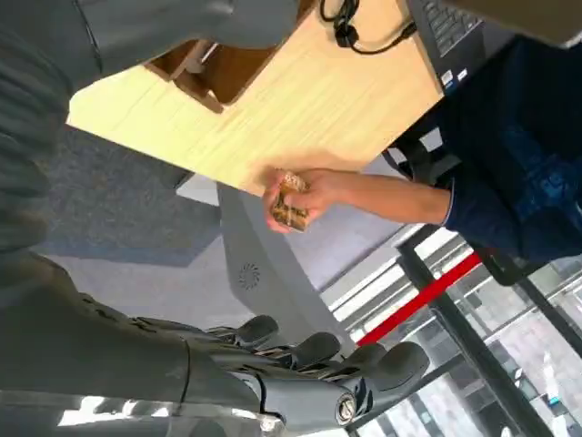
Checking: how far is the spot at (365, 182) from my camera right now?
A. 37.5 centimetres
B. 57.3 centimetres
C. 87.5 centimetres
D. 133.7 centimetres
B.
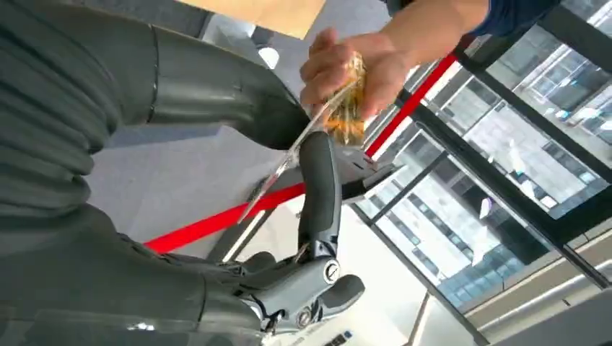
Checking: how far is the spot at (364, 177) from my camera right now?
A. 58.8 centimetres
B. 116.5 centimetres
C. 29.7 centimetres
B.
